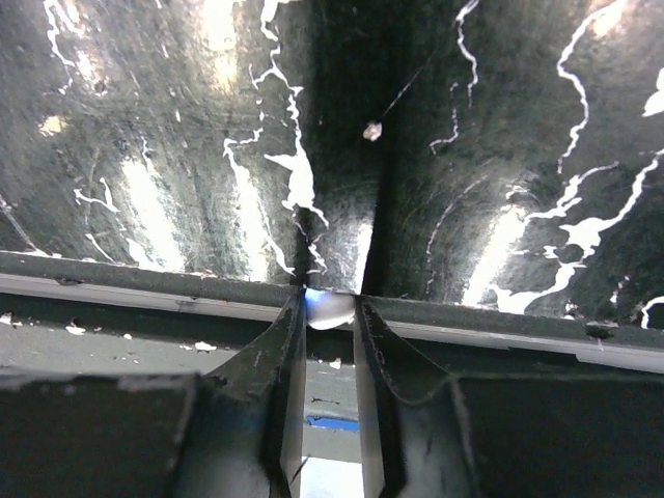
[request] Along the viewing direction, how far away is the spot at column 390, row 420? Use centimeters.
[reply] 5.8 centimeters
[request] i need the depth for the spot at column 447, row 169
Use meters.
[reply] 0.082 meters
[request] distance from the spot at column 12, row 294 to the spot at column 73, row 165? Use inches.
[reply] 3.9 inches
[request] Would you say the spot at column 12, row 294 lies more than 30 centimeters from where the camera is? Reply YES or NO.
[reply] NO
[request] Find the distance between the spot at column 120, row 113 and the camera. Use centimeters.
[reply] 8.1 centimeters
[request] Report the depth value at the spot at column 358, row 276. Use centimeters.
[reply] 11.1 centimeters
